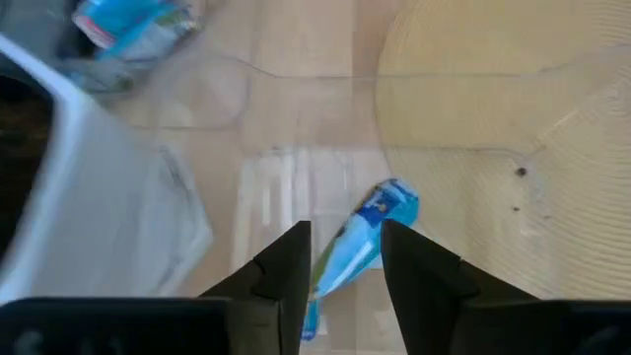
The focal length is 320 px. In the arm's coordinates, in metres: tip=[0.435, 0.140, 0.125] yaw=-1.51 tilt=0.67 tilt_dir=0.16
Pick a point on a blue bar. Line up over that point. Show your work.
Blue bar: at (360, 246)
Spot straight below the gripper: (348, 259)
Error right in the image ≈ 0.008 m
Error up in the image ≈ 0.009 m
Image right, in the arm's axes = (cos(yaw), sin(yaw)) = (cos(-1.51), sin(-1.51)) = (0.061, -0.998)
Image up, in the arm's axes = (-sin(yaw), cos(yaw)) = (0.998, 0.061)
Move = error right × image right + error up × image up = 0.008 × (0.061, -0.998) + 0.009 × (0.998, 0.061) = (0.009, -0.007) m
Goal = tip + move = (0.435, 0.140) + (0.009, -0.007) = (0.444, 0.133) m
Length of the move = √(0.009² + (-0.007)²) = 0.011 m
Lined up before moving (within 0.02 m)? 0.011 < 0.02, so yes
